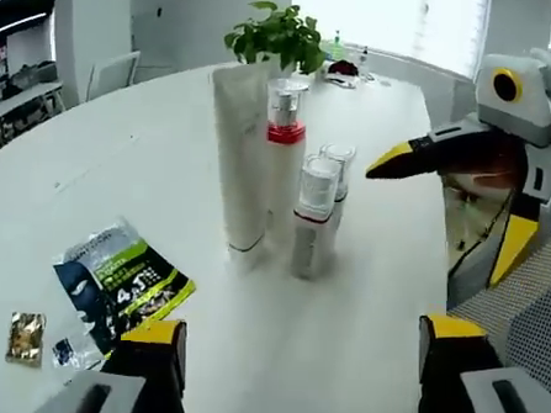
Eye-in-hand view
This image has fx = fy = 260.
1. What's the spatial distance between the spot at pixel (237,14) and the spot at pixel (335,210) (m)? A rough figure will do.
2.78 m
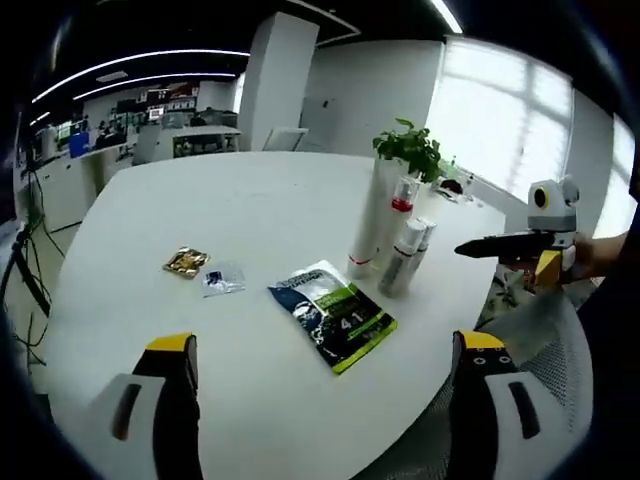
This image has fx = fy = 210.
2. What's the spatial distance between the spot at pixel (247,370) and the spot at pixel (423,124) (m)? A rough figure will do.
2.78 m
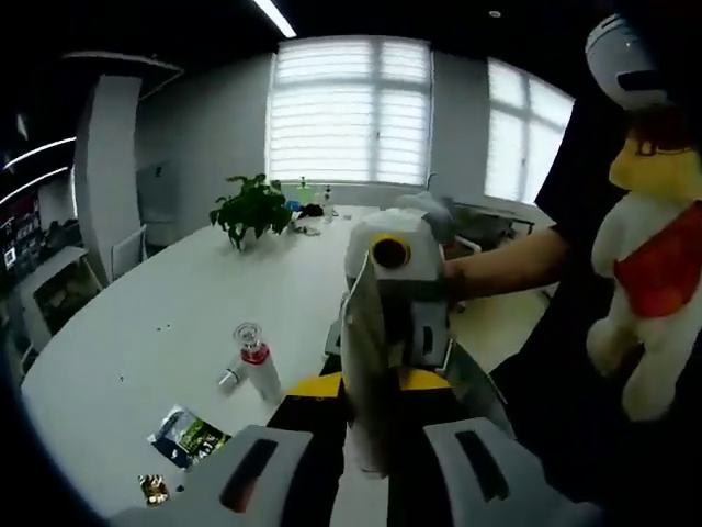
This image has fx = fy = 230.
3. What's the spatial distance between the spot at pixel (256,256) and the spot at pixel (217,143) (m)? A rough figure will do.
2.21 m
